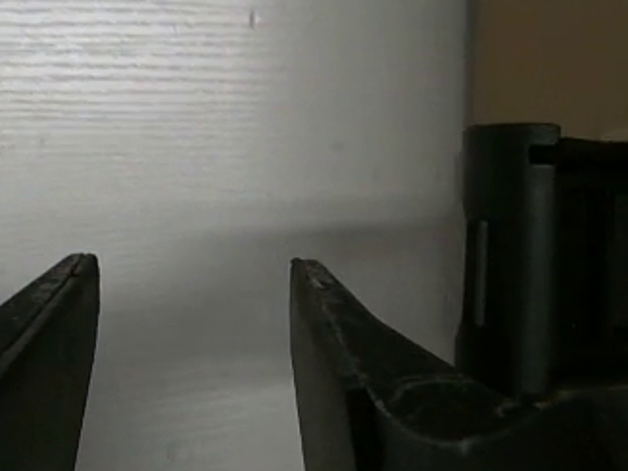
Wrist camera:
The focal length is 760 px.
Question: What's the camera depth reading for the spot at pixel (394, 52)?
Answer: From the look of it, the spot at pixel (394, 52) is 11.0 inches from the camera.

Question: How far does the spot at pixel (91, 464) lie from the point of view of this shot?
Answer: The range from the camera to the spot at pixel (91, 464) is 9.9 inches.

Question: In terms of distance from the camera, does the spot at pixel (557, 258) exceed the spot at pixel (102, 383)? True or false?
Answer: false

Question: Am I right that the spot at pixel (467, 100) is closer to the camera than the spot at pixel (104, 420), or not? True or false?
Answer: false

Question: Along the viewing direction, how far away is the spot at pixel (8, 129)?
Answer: The spot at pixel (8, 129) appears at a camera distance of 9.1 inches.

